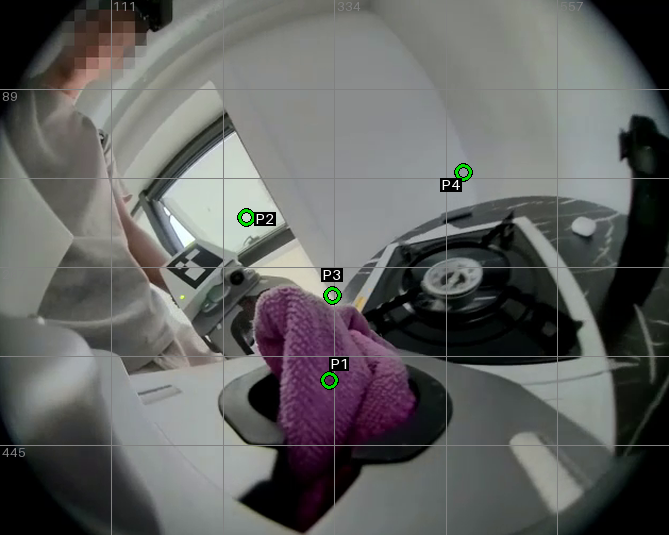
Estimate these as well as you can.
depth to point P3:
0.803 m
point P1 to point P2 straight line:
1.282 m
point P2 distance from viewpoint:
1.076 m
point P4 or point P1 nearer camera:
Point P1
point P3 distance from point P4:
0.980 m
